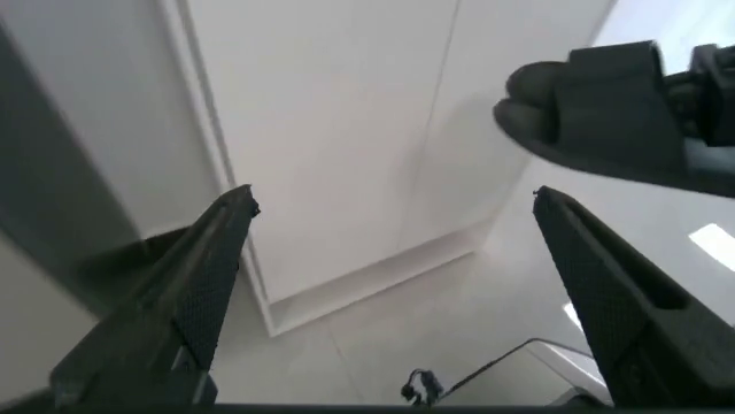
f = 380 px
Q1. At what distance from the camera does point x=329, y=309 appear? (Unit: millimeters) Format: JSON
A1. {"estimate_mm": 763}

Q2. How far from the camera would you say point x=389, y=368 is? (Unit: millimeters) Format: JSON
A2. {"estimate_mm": 730}

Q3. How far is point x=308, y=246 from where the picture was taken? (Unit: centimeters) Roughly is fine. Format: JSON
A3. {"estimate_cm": 55}

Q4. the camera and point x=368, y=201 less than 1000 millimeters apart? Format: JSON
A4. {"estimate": true}

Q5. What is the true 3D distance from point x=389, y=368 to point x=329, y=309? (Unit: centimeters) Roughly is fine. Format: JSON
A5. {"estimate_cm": 16}

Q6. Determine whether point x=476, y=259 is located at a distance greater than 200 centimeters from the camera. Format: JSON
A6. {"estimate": false}

